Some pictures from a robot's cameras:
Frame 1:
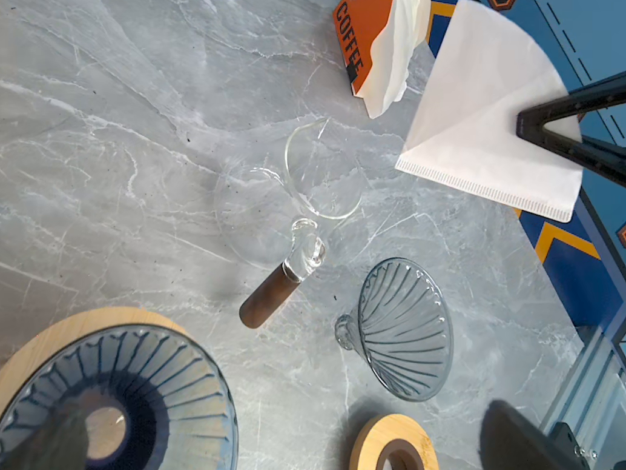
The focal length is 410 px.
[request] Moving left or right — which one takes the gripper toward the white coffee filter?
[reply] Right
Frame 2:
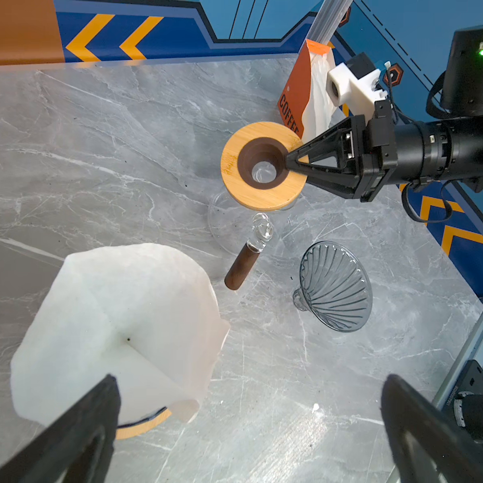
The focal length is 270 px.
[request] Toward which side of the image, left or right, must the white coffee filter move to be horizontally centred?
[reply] Right
